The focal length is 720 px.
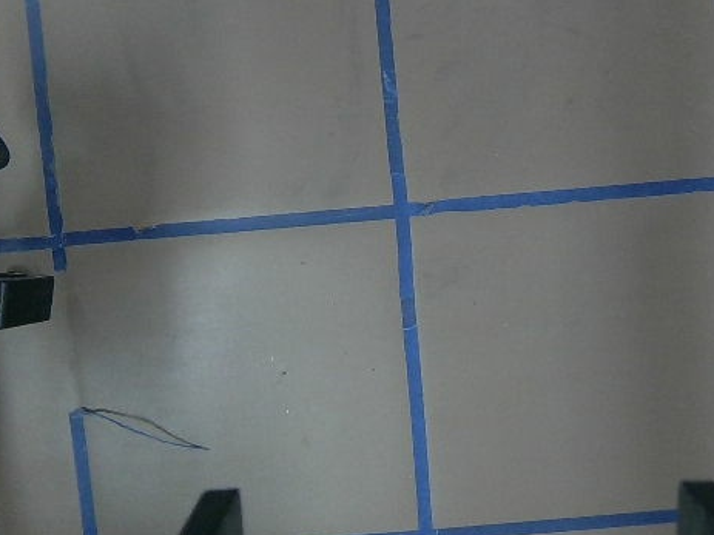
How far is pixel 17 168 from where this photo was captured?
52.1 cm

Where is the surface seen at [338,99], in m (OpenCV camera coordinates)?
(-0.013, -0.118, 0.500)

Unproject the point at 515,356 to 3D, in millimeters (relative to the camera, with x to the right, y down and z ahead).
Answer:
(114, 65, 513)

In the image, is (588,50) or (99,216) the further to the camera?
(99,216)

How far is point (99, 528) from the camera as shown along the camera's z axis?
1.796 ft

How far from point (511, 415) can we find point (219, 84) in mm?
314

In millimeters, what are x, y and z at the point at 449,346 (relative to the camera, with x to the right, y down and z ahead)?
(67, 57, 515)

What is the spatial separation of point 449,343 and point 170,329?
0.201 meters

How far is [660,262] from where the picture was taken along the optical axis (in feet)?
1.638

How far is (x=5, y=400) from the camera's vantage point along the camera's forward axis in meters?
0.541

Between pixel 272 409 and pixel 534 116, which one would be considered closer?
pixel 534 116

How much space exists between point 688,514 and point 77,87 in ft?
1.599

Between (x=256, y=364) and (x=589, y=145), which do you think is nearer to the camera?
(x=589, y=145)

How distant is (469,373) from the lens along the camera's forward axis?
51.7 centimetres

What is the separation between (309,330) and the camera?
1.708 ft

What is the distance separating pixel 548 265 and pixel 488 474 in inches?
6.24

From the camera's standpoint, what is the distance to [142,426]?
0.537 m

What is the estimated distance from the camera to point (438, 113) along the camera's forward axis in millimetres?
497

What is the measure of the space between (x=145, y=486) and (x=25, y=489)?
89 millimetres

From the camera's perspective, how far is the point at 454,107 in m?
0.496

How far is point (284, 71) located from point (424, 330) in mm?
208
